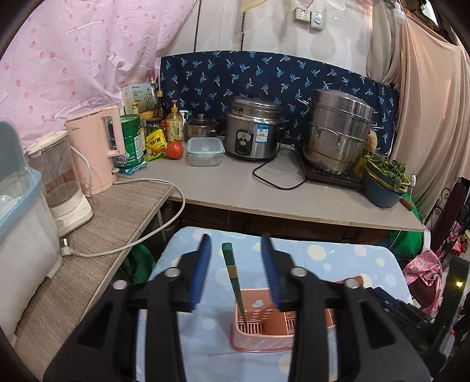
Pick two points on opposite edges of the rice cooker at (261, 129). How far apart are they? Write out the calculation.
Physical size ≈ 24.4 cm
Edges: (226, 126), (283, 131)
Size in the image = √((283 − 226)² + (131 − 126)²) = 57 px
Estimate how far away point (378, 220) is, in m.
0.499
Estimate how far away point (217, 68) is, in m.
0.810
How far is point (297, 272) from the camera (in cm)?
7.3
